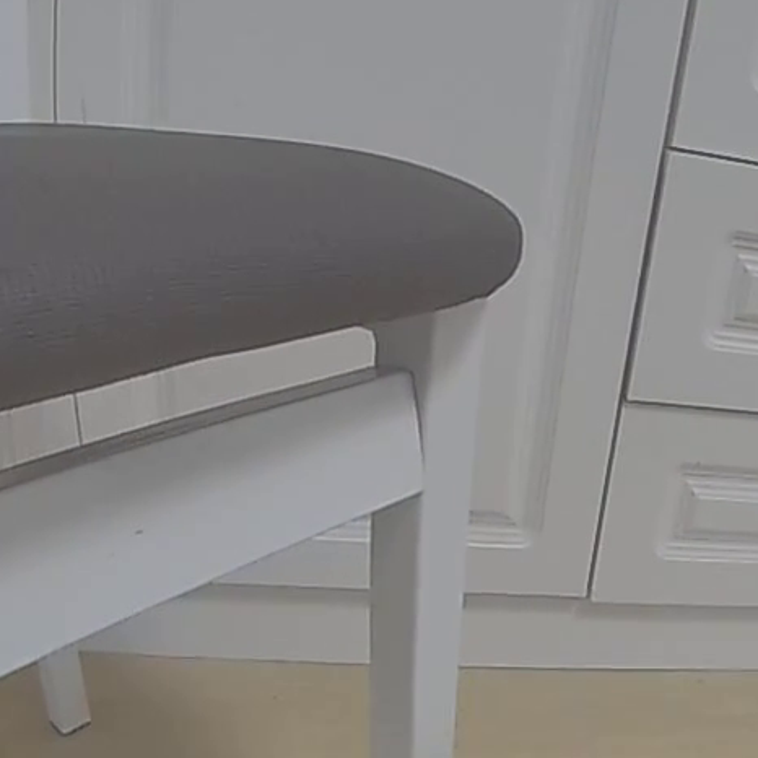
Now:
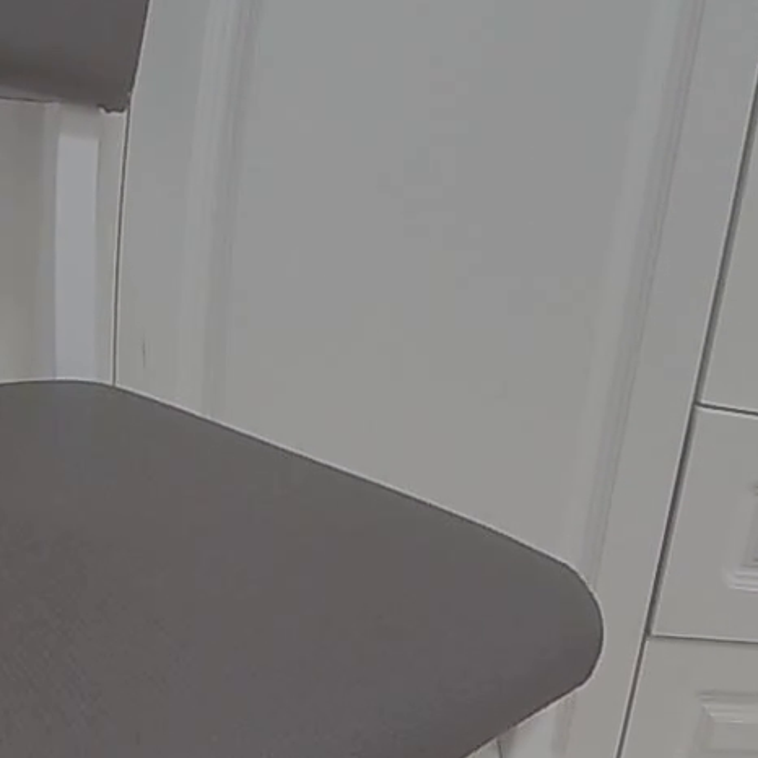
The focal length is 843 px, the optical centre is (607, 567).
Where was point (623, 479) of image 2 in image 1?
[592, 228]
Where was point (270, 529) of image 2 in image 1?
[168, 162]
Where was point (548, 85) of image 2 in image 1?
out of view
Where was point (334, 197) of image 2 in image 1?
out of view
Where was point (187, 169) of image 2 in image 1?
out of view
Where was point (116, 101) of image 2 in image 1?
out of view
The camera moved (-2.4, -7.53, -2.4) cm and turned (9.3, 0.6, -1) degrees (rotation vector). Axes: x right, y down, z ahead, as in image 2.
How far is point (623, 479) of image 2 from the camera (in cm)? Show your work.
Match in image 1: (592, 228)
Lens distortion: too large to triangulate
Depth ≈ 60.1 cm
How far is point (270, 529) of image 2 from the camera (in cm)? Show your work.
Match in image 1: (168, 162)
Lens distortion: too large to triangulate
Depth ≈ 26.3 cm
